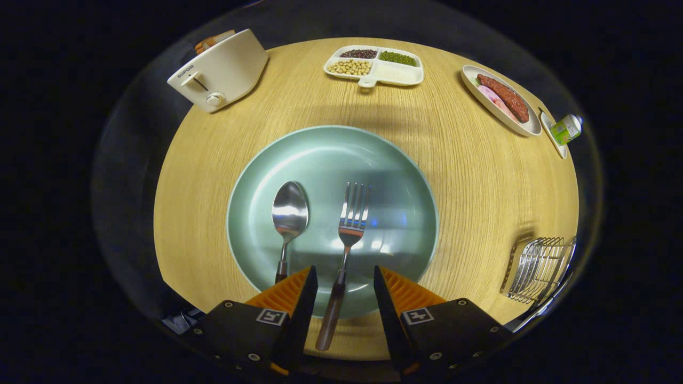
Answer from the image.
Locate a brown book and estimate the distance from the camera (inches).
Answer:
Not in view.
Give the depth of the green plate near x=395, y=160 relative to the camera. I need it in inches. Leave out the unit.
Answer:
6.3
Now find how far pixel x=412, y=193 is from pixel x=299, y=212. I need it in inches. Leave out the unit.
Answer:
4.4
